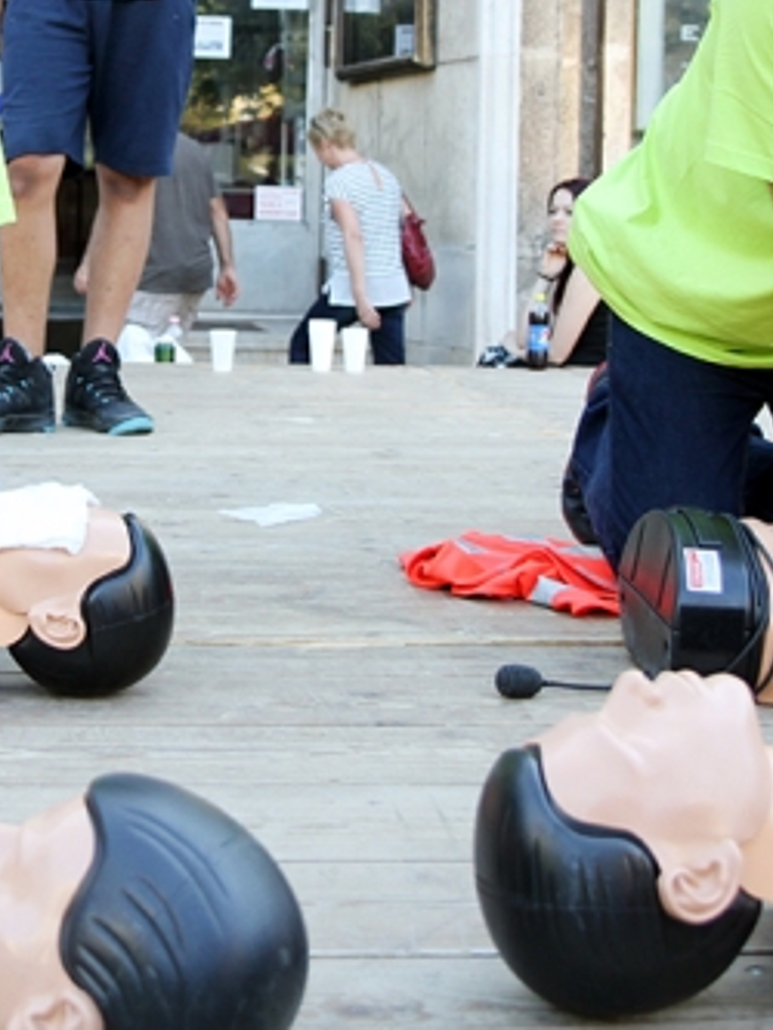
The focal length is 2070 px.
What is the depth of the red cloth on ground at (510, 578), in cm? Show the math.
Edges: (400, 556), (618, 593)
Real size across the line of sight ≈ 32.6 cm
Size in pixels = √((618 − 400)² + (593 − 556)²) = 221 px
Depth = focal length × real size / size in pixels = 2070 × 32.6 / 221 = 305.3 cm
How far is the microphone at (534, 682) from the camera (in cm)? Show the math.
Edges: (498, 693), (610, 684)
Real size across the line of sight ≈ 12.8 cm
Size in pixels = √((610 − 498)² + (693 − 684)²) = 112 px
Depth = focal length × real size / size in pixels = 2070 × 12.8 / 112 = 236.6 cm
